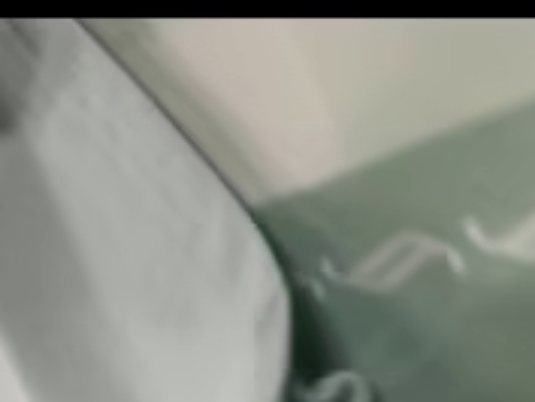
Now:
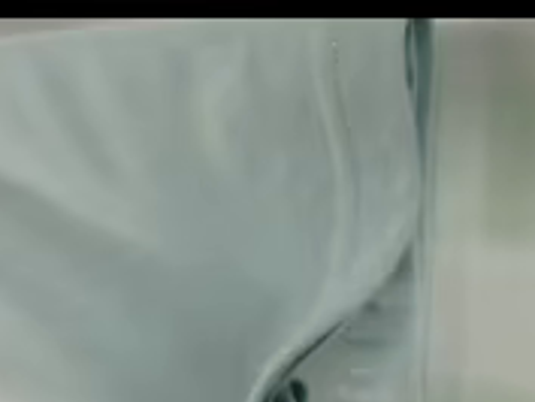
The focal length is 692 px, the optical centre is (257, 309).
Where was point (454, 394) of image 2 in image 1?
out of view
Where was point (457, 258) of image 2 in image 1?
out of view
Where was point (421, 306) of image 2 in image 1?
out of view
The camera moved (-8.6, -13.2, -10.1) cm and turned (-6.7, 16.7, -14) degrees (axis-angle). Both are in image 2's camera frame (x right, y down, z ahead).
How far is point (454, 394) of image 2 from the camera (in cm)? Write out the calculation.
Same point in image 1: out of view, so can't triangulate
Depth ≈ 21.1 cm
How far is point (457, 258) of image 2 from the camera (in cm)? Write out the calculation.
Same point in image 1: out of view, so can't triangulate
Depth ≈ 19.0 cm
